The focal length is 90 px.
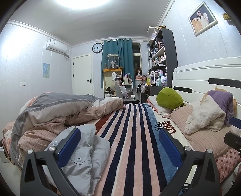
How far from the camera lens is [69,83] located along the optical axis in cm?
322.6

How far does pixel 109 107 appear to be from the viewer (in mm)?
1042

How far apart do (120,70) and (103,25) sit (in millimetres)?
1609

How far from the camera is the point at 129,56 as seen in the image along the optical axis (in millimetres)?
2905

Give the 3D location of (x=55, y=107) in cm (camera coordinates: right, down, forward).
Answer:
(-39.3, 3.2, 46.8)

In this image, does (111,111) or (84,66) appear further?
(84,66)

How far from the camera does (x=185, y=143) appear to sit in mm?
411

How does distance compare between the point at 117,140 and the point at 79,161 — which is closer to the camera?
the point at 79,161

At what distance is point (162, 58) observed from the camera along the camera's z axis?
1613 millimetres

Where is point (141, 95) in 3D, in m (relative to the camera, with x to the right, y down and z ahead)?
(0.640, -0.183, 2.774)

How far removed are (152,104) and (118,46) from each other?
2.605 m

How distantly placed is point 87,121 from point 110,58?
264.1 cm

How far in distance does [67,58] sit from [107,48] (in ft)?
5.329

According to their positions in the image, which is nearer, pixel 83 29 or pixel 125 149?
pixel 125 149

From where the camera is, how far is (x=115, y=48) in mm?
2880

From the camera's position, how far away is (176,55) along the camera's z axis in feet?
4.522

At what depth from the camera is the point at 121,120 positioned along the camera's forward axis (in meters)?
0.858
